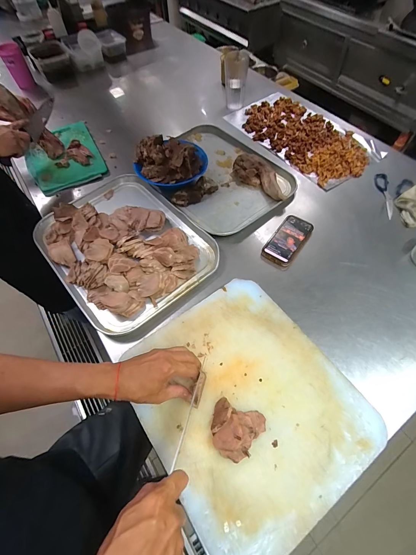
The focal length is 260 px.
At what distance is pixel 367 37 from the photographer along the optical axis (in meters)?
1.873

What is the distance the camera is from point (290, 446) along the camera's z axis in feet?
1.439

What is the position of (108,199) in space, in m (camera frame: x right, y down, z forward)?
(-0.311, -0.243, 0.824)

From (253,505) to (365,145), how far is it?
3.566ft

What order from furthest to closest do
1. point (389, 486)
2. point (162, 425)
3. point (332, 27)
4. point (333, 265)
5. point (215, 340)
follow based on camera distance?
point (332, 27)
point (389, 486)
point (333, 265)
point (215, 340)
point (162, 425)

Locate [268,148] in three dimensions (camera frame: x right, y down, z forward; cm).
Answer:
(21.6, -46.4, 95.3)

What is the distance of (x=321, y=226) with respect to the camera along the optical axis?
75.7 centimetres

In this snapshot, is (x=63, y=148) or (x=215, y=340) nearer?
(x=215, y=340)

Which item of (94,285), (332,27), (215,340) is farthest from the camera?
(332,27)

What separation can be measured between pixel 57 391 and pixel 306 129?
1.113 metres

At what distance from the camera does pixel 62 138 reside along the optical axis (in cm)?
101.9

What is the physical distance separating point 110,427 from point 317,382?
472 mm

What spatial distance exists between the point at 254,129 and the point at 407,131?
1545 millimetres

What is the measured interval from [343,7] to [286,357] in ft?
8.880

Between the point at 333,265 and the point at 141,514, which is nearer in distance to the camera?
the point at 141,514

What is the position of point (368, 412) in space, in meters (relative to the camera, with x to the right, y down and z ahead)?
(0.282, 0.236, 0.464)

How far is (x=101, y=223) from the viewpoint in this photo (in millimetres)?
742

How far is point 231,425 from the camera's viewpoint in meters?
0.429

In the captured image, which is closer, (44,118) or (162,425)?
(162,425)

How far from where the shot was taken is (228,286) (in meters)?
0.592

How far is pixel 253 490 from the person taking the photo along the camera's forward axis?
16.28 inches

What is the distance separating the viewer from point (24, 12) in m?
1.857

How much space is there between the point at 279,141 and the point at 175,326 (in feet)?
2.615
